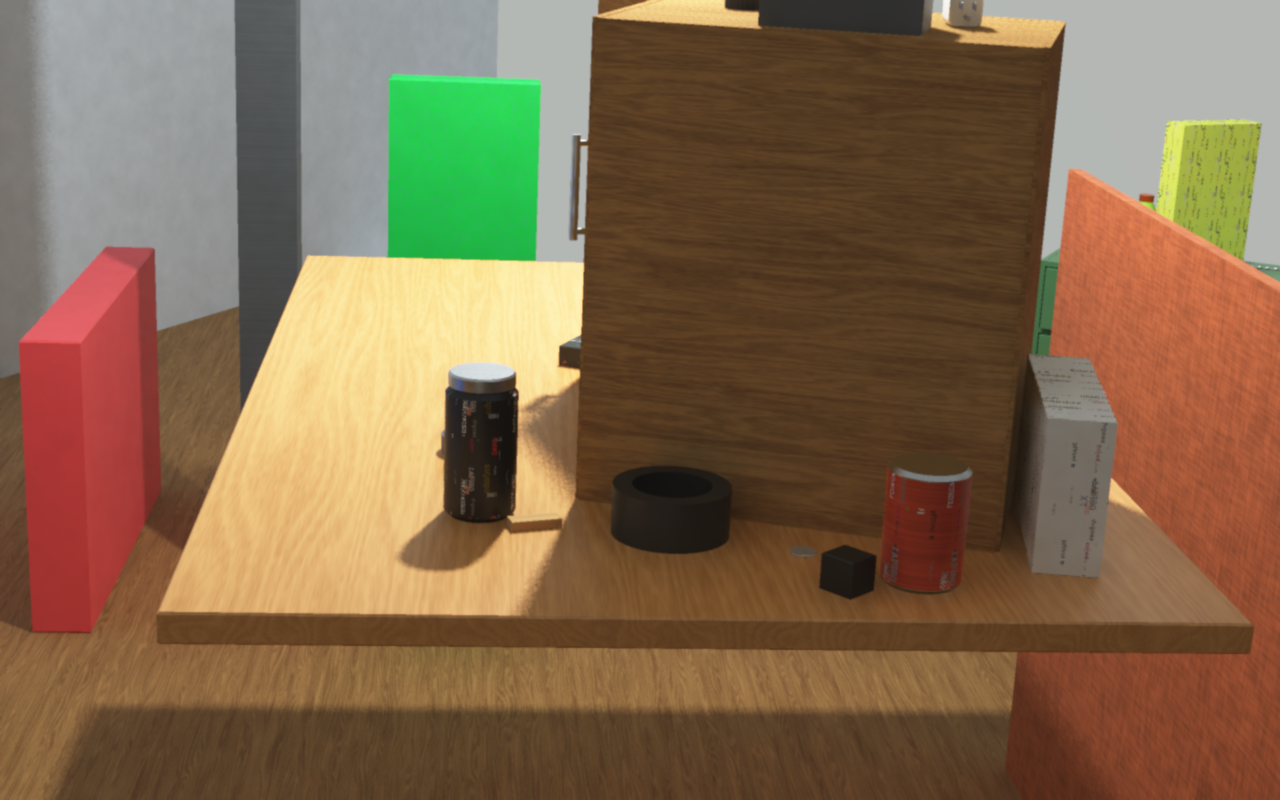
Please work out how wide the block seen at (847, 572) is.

About 0.05 m.

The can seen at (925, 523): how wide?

About 0.07 m.

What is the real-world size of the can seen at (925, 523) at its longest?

About 0.12 m.

